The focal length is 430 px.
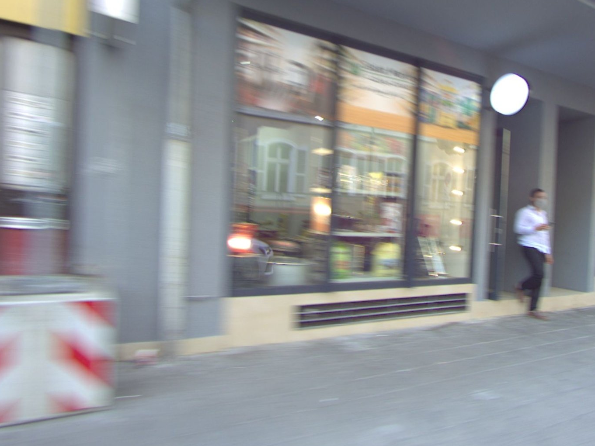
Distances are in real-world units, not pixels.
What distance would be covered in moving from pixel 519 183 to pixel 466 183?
1248 millimetres

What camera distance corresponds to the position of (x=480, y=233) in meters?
5.76

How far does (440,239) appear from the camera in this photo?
6.26 m

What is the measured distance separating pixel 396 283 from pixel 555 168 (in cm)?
442

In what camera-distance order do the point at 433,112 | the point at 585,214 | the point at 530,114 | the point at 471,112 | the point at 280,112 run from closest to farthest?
1. the point at 280,112
2. the point at 433,112
3. the point at 471,112
4. the point at 530,114
5. the point at 585,214

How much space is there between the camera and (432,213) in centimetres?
648

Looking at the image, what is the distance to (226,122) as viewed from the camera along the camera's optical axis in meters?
4.12

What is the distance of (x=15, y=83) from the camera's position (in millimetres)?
3607

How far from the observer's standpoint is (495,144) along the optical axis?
236 inches

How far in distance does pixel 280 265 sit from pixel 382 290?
132 cm

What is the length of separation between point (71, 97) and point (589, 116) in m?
7.51

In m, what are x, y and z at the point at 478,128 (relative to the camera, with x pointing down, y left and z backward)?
(-1.23, -2.44, -5.63)

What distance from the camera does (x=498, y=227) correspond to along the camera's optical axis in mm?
6779

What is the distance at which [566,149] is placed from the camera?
7207 millimetres

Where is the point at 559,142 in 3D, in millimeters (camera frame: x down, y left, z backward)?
(-1388, -4683, -7344)

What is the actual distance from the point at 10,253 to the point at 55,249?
1.01ft

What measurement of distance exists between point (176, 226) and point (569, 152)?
22.3ft

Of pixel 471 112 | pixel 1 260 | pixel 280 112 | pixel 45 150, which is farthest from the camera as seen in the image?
pixel 471 112

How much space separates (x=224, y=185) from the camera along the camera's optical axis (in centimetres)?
415

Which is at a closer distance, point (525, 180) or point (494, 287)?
point (494, 287)

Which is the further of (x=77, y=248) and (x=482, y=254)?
(x=482, y=254)

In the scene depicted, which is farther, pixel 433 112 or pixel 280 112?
pixel 433 112

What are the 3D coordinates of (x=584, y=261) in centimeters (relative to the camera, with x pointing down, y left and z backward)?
(62, -486, -694)
